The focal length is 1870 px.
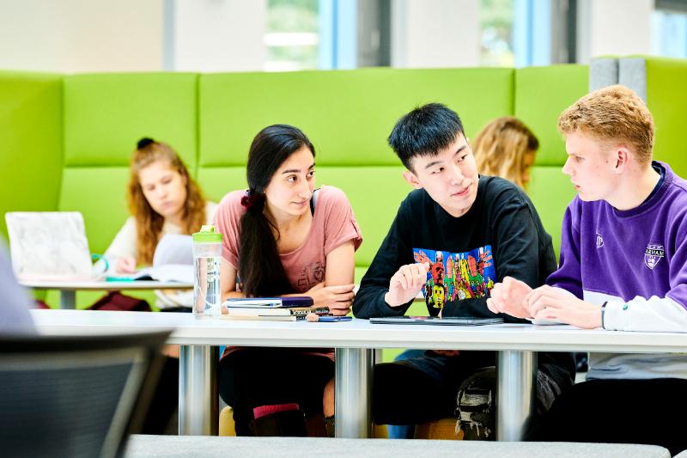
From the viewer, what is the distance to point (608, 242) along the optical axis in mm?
3879

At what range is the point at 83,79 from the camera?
8.67 m

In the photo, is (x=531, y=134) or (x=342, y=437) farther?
(x=531, y=134)

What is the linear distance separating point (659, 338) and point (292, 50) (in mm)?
9173

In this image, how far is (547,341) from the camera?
3.08m

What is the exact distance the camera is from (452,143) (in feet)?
13.8

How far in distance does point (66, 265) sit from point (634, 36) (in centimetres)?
726

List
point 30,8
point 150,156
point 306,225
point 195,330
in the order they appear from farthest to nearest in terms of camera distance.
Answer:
point 30,8
point 150,156
point 306,225
point 195,330

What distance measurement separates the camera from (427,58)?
11.7 m

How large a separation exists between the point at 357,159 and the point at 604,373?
478cm

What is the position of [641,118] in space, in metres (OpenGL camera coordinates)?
(0.60, 0.22, -3.79)

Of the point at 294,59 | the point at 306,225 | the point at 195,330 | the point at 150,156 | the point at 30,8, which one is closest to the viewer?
the point at 195,330

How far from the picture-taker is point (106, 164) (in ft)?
28.4

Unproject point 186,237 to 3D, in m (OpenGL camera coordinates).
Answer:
(-0.55, -0.03, -6.62)

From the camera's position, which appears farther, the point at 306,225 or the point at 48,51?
the point at 48,51

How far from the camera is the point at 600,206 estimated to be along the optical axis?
13.0 ft

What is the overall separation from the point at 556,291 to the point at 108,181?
5318 millimetres

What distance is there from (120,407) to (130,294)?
6.47 m

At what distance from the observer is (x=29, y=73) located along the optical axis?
852cm

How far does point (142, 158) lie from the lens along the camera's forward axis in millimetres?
7648

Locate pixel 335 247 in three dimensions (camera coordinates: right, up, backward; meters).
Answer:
(-0.02, -0.05, -4.65)

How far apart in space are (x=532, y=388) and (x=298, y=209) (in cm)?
134
